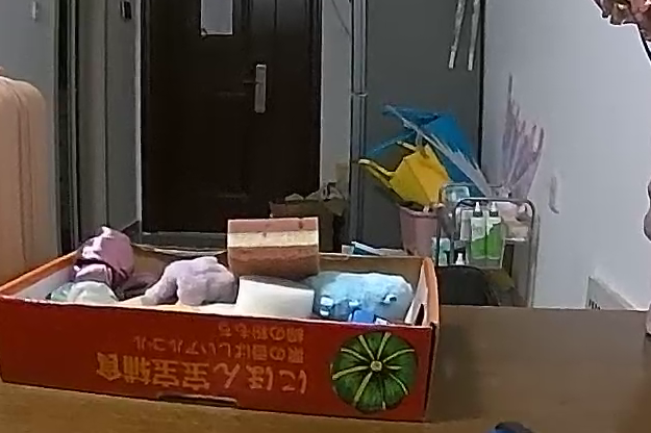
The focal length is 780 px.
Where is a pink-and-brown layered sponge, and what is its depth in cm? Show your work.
Pixel: (272, 245)
Edge pixels: (226, 248), (319, 248)
Span in pixels = 319 - 226 = 93 px
True span ~ 7.1 cm
Depth = focal length * true span / span in pixels = 780 * 7.1 / 93 = 59.5 cm
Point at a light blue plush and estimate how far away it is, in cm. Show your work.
Pixel: (361, 293)
Edge pixels: (314, 298), (412, 298)
Span in pixels = 412 - 314 = 98 px
True span ~ 7.9 cm
Depth = focal length * true span / span in pixels = 780 * 7.9 / 98 = 62.9 cm
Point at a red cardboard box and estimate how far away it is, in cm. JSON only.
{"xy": [215, 366], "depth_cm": 54.1}
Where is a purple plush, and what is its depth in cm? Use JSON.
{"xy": [193, 277], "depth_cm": 63.9}
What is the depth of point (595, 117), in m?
1.637
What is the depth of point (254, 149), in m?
5.098
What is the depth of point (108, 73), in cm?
449.4
